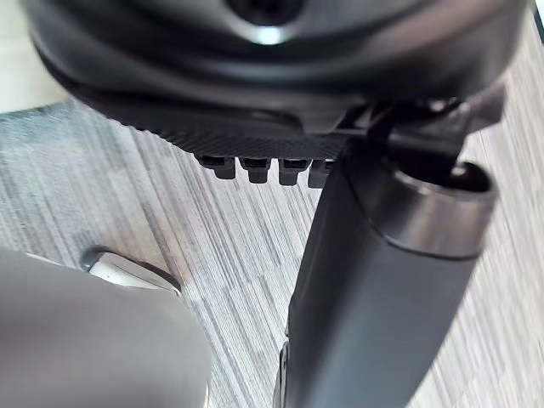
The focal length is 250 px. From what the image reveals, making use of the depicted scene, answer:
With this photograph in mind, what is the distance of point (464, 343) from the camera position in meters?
0.95

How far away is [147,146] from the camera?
57.0 centimetres

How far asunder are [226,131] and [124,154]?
61.6 centimetres

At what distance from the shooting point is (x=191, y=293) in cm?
58.3

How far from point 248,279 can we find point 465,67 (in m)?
0.61

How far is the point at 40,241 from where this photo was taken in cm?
50.7

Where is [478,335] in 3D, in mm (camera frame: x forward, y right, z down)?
(1012, 785, 474)

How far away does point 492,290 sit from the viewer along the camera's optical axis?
1090 millimetres

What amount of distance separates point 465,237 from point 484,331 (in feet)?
4.41

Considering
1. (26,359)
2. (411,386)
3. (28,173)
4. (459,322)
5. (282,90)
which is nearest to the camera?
(282,90)

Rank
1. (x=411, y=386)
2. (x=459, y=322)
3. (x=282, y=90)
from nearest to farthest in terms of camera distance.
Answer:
(x=282, y=90), (x=411, y=386), (x=459, y=322)

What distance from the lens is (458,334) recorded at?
0.94m

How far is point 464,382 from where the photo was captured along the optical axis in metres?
0.94

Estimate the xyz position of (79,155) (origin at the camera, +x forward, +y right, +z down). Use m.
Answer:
(0.536, -0.431, -0.129)

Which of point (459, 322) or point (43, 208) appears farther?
point (459, 322)

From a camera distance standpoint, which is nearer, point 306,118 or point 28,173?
point 306,118

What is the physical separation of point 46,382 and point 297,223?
575mm

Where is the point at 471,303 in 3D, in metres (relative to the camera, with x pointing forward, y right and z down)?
(1.000, 0.743, 0.339)

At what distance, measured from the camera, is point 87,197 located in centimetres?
53.5

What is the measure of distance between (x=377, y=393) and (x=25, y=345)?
17.4 centimetres

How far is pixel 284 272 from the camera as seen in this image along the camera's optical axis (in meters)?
0.66

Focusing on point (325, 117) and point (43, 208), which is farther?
point (43, 208)

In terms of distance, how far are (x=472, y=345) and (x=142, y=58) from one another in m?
1.31
